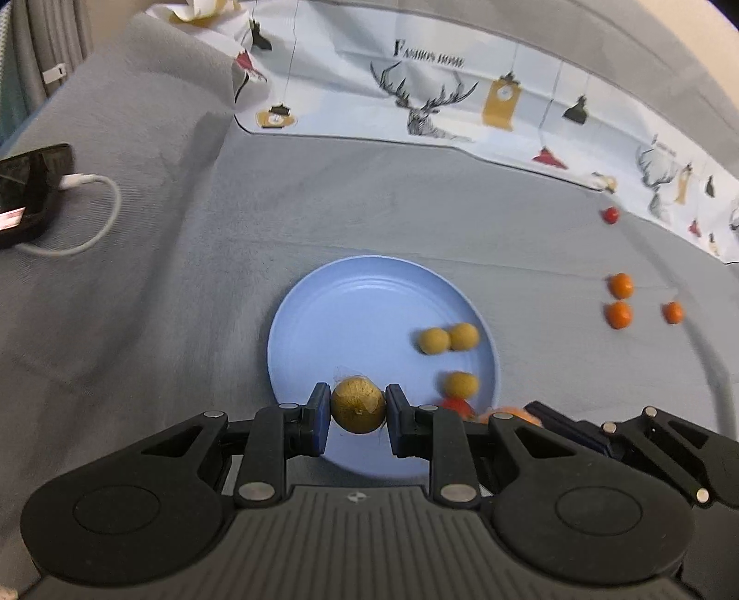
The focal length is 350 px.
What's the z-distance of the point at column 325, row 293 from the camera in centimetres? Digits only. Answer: 30.0
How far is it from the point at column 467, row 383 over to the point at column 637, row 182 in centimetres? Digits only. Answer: 71.5
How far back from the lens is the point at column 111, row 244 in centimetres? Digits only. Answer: 18.1
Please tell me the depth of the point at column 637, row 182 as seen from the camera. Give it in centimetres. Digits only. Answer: 55.8
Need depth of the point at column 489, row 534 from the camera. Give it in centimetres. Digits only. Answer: 4.5
